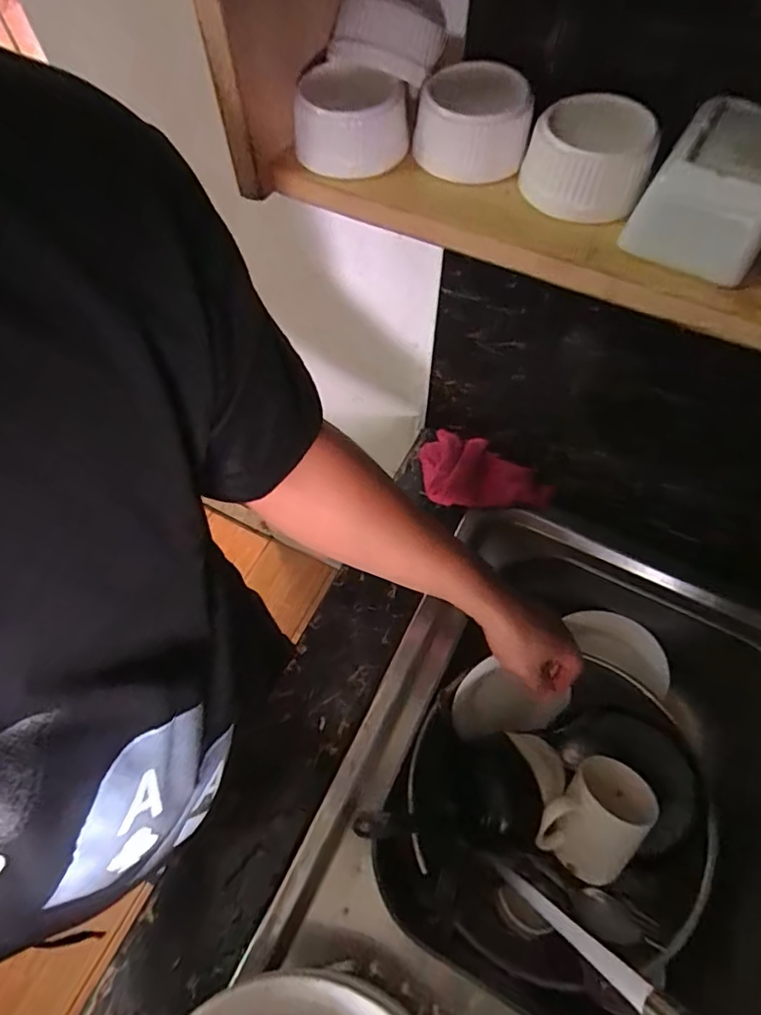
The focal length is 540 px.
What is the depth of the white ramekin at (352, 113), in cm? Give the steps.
Edge pixels: (351, 64), (351, 180)
Actual size ≈ 6.8 cm
Size in pixels = 180 − 64 = 116 px
Distance from the camera = focal length × actual size / size in pixels = 540 × 6.8 / 116 = 31.7 cm
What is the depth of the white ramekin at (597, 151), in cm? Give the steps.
Edge pixels: (522, 160), (654, 160)
Actual size ≈ 7.2 cm
Size in pixels = 654 − 522 = 132 px
Distance from the camera = focal length × actual size / size in pixels = 540 × 7.2 / 132 = 29.5 cm
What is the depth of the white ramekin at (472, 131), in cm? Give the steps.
Edge pixels: (474, 60), (474, 186)
Actual size ≈ 7.3 cm
Size in pixels = 186 − 60 = 126 px
Distance from the camera = focal length × actual size / size in pixels = 540 × 7.3 / 126 = 31.3 cm
